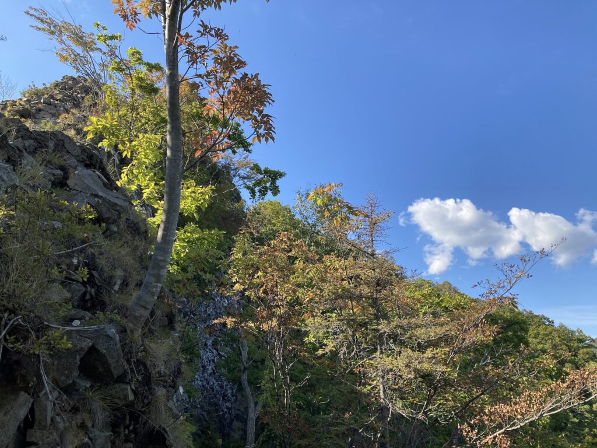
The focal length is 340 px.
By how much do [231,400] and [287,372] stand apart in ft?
24.8

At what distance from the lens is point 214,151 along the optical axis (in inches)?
179

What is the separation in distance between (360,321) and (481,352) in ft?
35.0

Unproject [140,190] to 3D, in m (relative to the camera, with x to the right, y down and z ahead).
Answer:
(-4.99, -1.06, 10.63)

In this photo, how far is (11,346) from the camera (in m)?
2.89

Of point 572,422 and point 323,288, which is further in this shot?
point 572,422

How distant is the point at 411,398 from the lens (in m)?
7.23

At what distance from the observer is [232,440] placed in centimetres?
1408

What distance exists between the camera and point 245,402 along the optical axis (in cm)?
1591

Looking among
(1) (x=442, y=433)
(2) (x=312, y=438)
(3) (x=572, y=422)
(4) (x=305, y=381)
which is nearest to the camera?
(2) (x=312, y=438)

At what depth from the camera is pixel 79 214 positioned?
3928mm

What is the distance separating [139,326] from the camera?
4336 millimetres

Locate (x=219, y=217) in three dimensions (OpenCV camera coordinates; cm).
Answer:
(-453, -38, 1927)

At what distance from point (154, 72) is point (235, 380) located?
14935 mm

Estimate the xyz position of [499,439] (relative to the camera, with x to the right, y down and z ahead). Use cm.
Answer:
(390, 419, 653)

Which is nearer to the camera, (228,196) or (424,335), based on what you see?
(424,335)

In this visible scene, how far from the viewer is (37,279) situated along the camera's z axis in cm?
320

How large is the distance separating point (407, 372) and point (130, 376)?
479 centimetres

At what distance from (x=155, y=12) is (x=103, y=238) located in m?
3.40

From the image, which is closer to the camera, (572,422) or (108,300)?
(108,300)

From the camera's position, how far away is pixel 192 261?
827 centimetres

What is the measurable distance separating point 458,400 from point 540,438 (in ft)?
14.0

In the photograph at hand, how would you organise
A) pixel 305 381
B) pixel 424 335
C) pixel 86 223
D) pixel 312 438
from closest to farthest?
1. pixel 86 223
2. pixel 424 335
3. pixel 312 438
4. pixel 305 381
